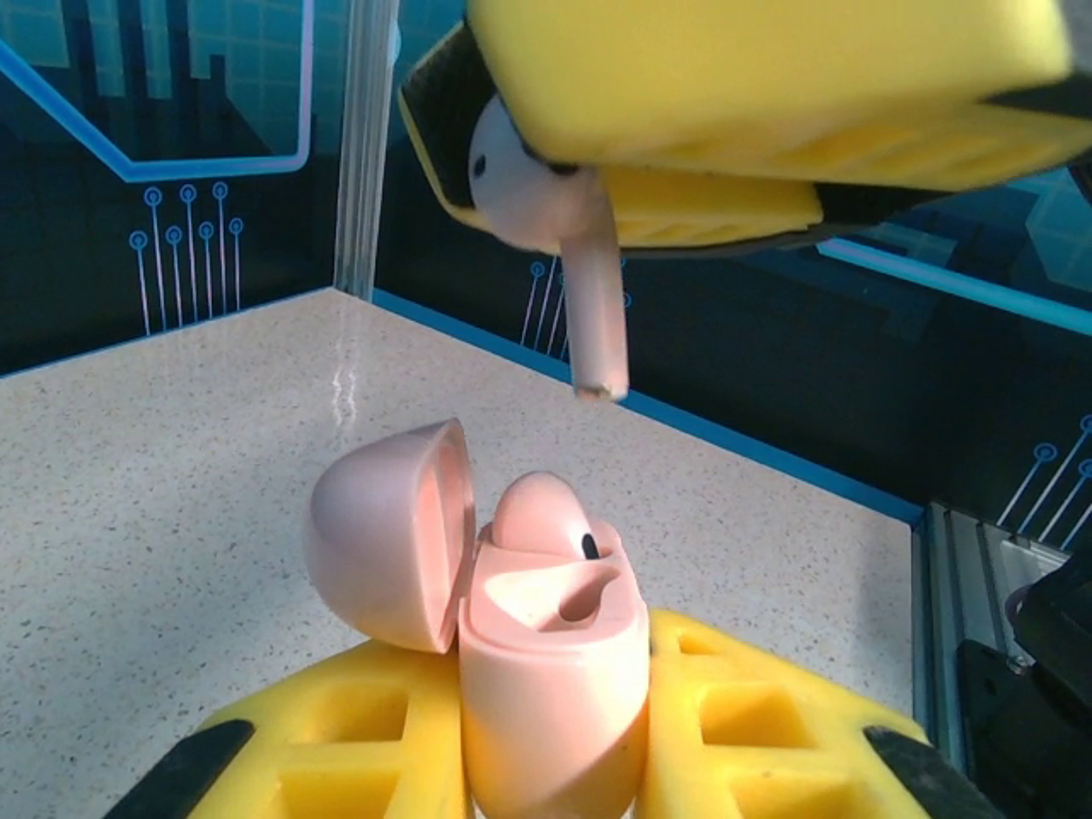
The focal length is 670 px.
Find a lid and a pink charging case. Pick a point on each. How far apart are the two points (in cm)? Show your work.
Lid: at (393, 533), depth: about 6.2 cm
Pink charging case: at (548, 613), depth: about 7.3 cm
Difference in the image plane: about 1.8 cm
Depth difference = 7.3 - 6.2 = 1.1 cm
Total distance = sqrt(difference in the image plane^2 + depth difference^2) = sqrt(1.8^2 + 1.1^2) = 2.1 cm
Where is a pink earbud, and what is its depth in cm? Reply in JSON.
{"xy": [540, 519], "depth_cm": 8.5}
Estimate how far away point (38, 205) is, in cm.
53.5
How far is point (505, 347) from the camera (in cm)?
80.7
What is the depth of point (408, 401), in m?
0.63
